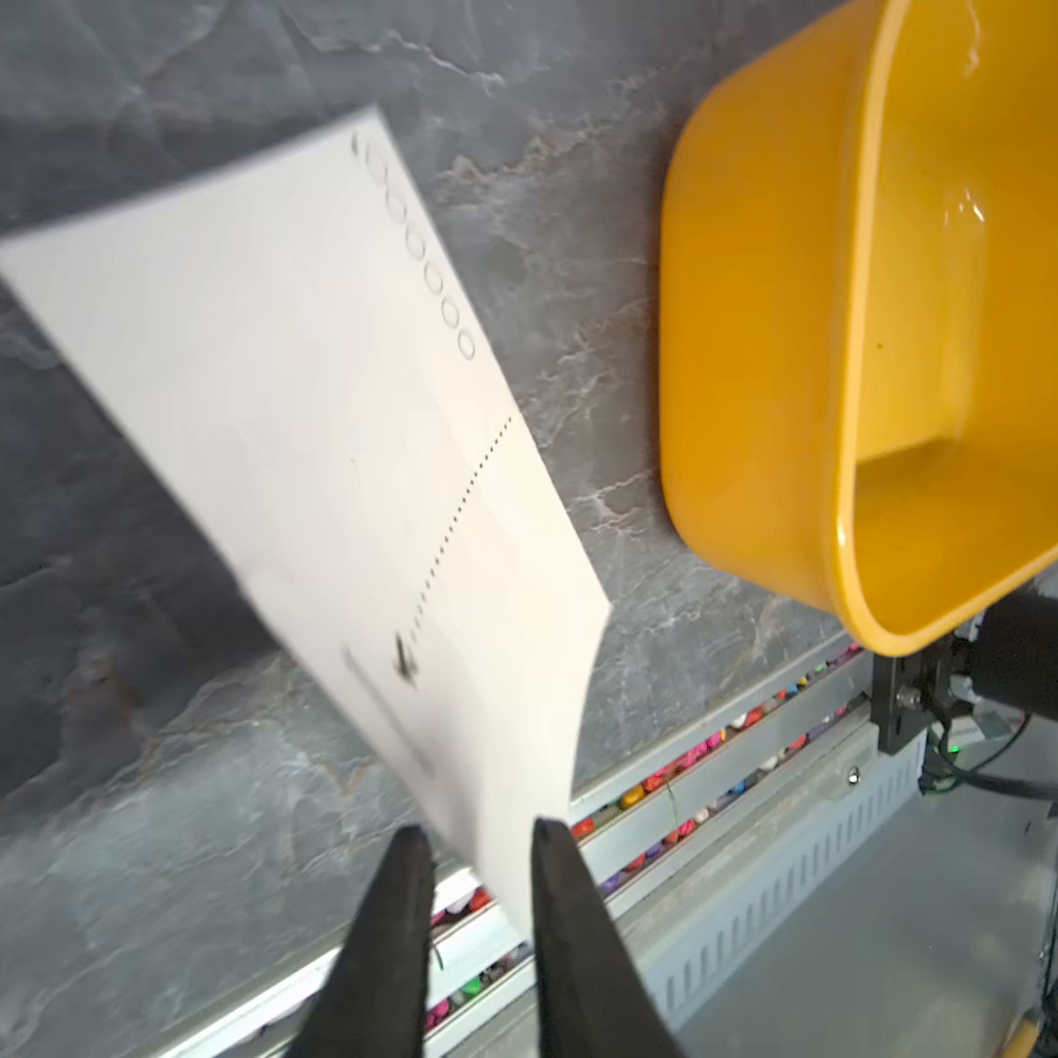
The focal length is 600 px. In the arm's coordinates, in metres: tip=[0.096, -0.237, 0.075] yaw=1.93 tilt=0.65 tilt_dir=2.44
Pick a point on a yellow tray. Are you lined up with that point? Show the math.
Yellow tray: at (917, 204)
Going straight down, the gripper lands at: (331, 706)
Gap right in the image ≈ 0.262 m
Gap up in the image ≈ 0.147 m
Image right, in the arm's axes = (cos(yaw), sin(yaw)) = (cos(1.93), sin(1.93)) = (-0.352, 0.936)
Image up, in the arm's axes = (-sin(yaw), cos(yaw)) = (-0.936, -0.352)
Move = gap right · image right + gap up · image up = 0.262 · (-0.352, 0.936) + 0.147 · (-0.936, -0.352) = (-0.230, 0.193) m
New position = tip + move = (0.096, -0.237) + (-0.230, 0.193) = (-0.134, -0.044) m
Length of the move = √((-0.230)² + 0.193²) = 0.300 m
Lined up (within 0.02 m)? 0.300 ≥ 0.02, so no
